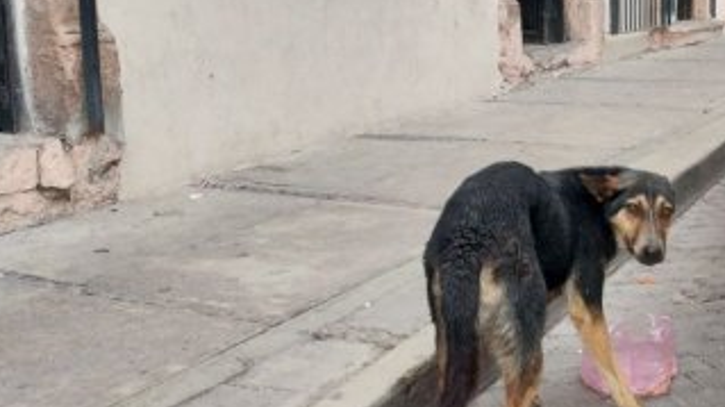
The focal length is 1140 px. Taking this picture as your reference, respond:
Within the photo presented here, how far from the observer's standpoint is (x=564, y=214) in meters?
2.73

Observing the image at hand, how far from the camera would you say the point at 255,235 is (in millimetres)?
4514

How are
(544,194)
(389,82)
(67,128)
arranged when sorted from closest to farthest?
(544,194), (67,128), (389,82)

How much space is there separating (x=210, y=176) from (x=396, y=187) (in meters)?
0.94

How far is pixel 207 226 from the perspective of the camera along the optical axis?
469 cm

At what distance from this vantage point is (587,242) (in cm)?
281

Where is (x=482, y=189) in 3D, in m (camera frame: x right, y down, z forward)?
(0.28, -0.03, 2.60)

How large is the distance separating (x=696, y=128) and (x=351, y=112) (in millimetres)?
2033

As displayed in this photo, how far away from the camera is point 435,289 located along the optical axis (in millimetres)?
2560

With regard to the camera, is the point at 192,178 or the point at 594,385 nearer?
the point at 594,385

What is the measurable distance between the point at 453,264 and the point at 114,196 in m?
2.94

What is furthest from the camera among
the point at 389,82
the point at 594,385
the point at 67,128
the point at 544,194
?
the point at 389,82

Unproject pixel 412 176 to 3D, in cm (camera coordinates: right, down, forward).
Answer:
(24, -13, 548)

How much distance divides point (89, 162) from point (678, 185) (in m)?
2.70

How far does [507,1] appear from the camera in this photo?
8.41m

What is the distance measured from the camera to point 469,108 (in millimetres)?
7769

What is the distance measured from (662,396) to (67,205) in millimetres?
2770

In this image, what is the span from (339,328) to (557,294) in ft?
2.78

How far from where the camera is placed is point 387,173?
18.3ft

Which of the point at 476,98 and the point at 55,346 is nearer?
the point at 55,346

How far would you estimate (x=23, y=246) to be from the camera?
4.47 meters

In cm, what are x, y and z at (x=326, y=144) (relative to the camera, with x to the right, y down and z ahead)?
(-20, -33, 637)

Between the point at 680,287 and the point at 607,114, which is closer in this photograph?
the point at 680,287
